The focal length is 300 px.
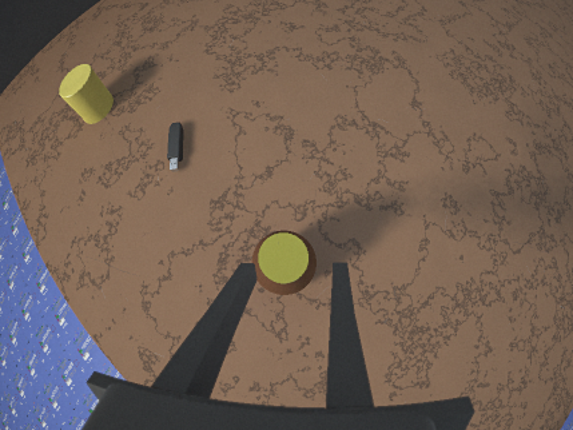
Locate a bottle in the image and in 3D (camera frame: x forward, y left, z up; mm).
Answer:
[285,262], at (174, 1, -28)

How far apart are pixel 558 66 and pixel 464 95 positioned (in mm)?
342

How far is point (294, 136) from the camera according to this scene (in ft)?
0.988

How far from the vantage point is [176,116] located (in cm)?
30.9

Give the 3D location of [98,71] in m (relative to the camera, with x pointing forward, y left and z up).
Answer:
(0.334, 0.276, 0.202)

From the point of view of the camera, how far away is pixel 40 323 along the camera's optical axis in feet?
3.440

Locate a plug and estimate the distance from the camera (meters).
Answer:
[175,146], 0.285 meters

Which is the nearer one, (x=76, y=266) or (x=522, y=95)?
(x=76, y=266)

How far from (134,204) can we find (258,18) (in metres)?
0.290

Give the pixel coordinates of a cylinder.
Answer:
(86, 94)

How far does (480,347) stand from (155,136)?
0.420 metres

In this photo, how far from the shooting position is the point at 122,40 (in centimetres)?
34.8

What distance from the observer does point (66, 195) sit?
28.8 cm

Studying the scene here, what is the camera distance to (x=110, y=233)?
277mm

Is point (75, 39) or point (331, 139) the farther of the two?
point (75, 39)

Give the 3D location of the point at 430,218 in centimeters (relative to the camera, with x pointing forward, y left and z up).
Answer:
(27.9, -14.7, -0.2)

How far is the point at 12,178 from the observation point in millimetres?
297

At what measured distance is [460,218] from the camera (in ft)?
0.916

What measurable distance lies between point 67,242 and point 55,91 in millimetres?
241

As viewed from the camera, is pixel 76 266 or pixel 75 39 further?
pixel 75 39
